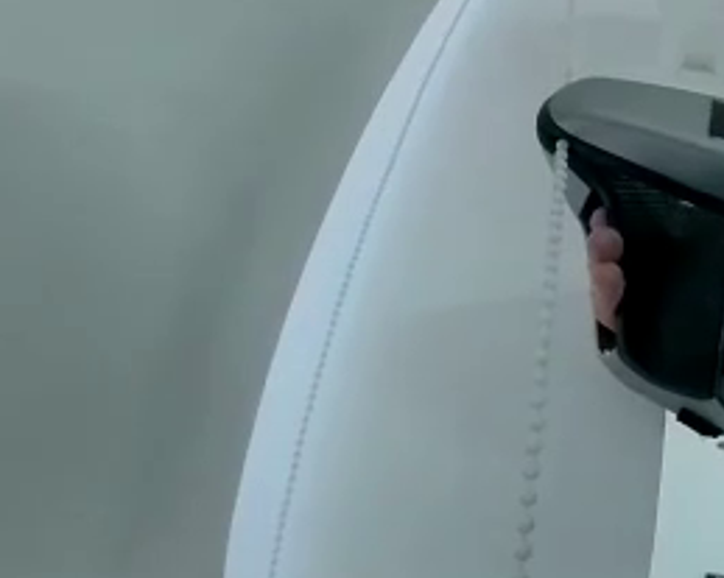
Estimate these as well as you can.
Query: Determine whether point column 677, row 339 is positioned at a distance of less than 6.6 cm from the camera. Yes or no?
Result: No.
Query: Determine whether point column 708, row 221 is positioned at a distance of less than 30 cm from the camera. Yes or no?
Result: Yes.
Query: Determine whether point column 711, row 73 is positioned at a distance of less than 270 cm from the camera. Yes or no?
Result: Yes.
Query: Determine whether point column 708, row 476 is positioned at a distance of less than 100 cm from the camera. Yes or no?
Result: No.
Query: Not the pixel distance, the real one: how far is point column 708, row 476 from point column 677, row 339, in centimeters? Round it.
Result: 266 cm.
Query: What's the distance between point column 708, row 221 and point column 711, row 73, in centimeters? Round it.
Result: 178 cm.
